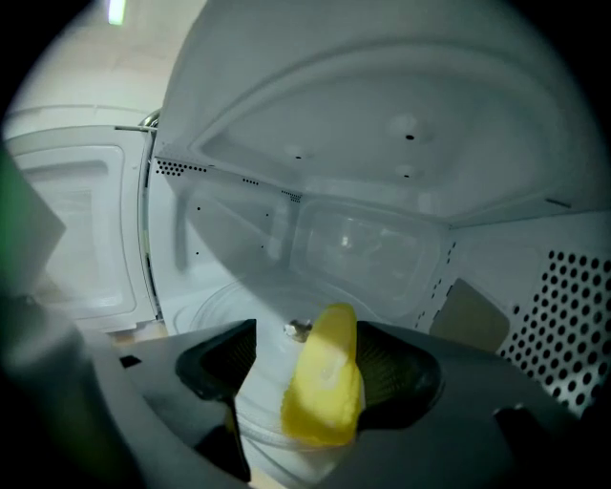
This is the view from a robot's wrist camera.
point (336, 181) depth = 19.9 centimeters
point (365, 184) vs point (356, 283) closest = point (365, 184)
point (374, 166) z distance from camera = 12.5 centimeters
